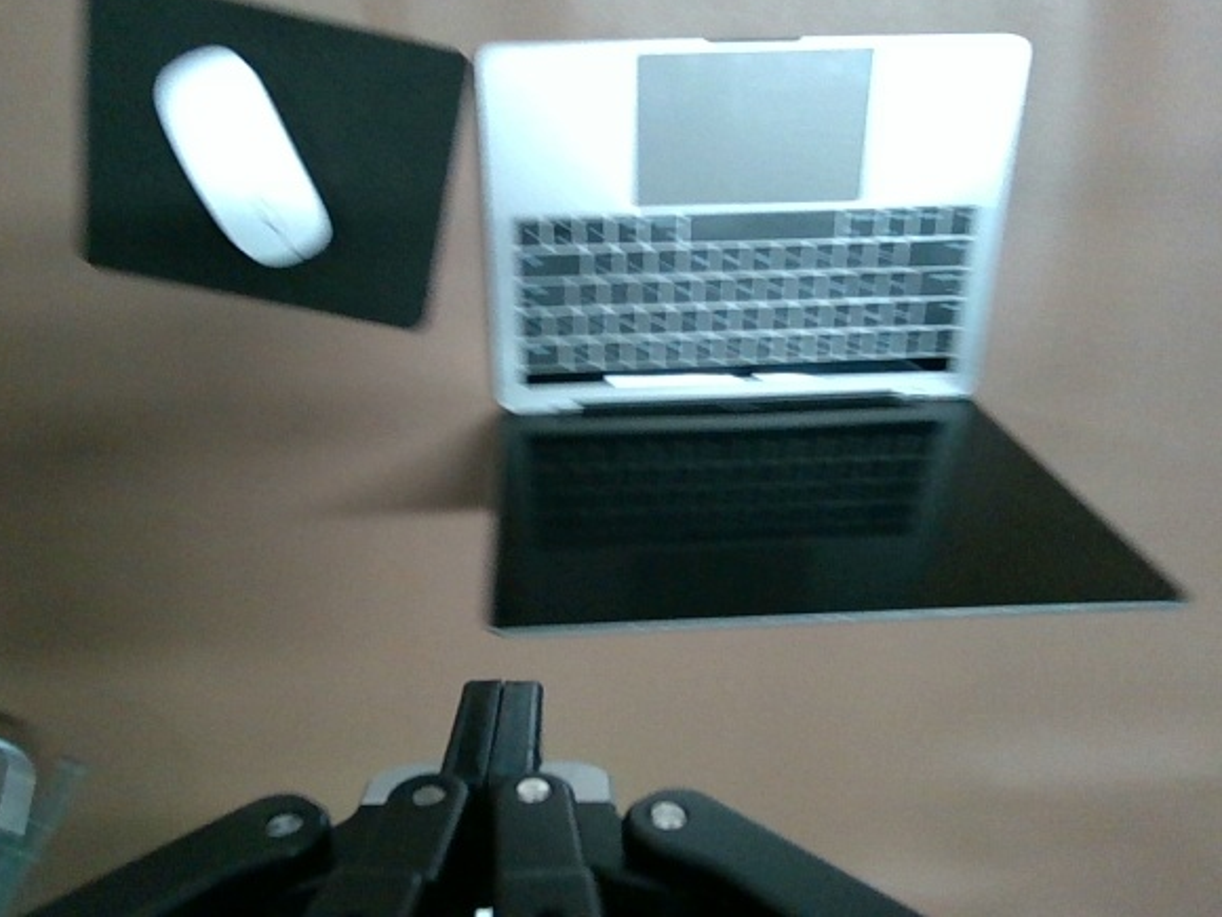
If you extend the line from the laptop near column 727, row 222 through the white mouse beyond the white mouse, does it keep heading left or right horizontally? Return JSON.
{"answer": "left"}

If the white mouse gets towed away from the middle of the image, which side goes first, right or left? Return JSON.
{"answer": "left"}

